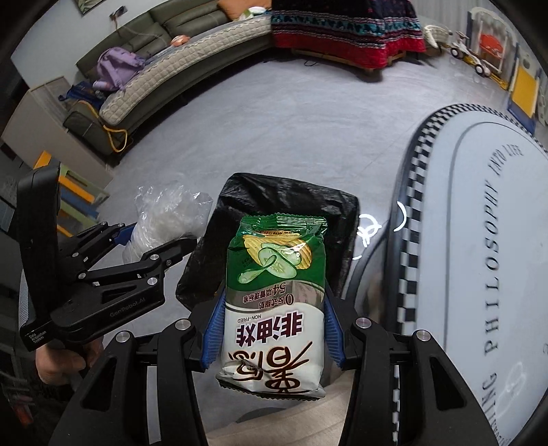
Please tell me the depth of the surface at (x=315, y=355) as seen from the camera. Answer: 80 mm
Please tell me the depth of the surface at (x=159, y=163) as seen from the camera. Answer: 1003 mm
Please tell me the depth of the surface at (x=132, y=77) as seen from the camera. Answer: 867 mm
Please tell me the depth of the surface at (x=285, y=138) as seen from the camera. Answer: 842 mm
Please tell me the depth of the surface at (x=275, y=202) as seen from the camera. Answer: 474 mm
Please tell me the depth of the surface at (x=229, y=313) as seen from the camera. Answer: 93 mm
